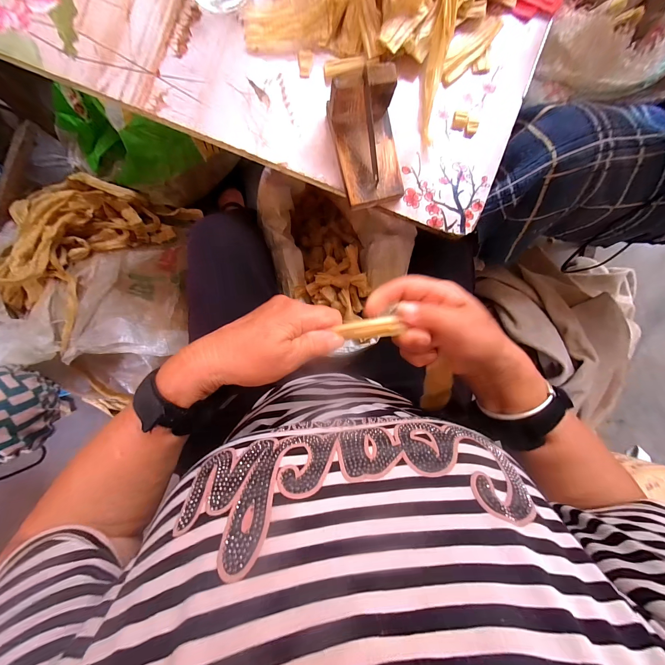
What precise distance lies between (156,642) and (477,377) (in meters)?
0.275

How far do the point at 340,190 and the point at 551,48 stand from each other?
0.312 metres

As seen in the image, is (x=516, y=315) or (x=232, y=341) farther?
(x=516, y=315)

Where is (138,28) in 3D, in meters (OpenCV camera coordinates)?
(-0.201, -0.314, 0.298)

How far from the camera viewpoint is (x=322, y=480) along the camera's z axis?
17.9 cm

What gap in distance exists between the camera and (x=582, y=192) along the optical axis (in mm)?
387

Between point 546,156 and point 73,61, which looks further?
point 546,156

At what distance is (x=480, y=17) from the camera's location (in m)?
0.316

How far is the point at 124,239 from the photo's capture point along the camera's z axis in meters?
0.639

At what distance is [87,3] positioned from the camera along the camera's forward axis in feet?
0.962

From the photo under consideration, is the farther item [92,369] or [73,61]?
[92,369]

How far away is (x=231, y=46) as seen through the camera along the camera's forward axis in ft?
1.004

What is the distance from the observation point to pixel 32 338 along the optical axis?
20.72 inches

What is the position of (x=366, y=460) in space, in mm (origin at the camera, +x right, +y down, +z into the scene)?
(23, 85, 191)

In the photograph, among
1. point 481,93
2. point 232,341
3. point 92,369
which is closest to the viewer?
point 232,341

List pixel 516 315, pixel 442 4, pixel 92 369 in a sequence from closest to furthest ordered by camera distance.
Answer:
pixel 442 4
pixel 516 315
pixel 92 369

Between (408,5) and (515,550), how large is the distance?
461 mm

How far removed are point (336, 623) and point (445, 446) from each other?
0.119 metres

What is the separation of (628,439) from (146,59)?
1.319 metres

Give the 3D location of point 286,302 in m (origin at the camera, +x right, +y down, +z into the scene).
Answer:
(-0.038, -0.024, 0.237)

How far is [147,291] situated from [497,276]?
71.4 cm

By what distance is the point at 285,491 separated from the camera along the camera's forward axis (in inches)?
6.82

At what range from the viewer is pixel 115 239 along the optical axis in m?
0.631
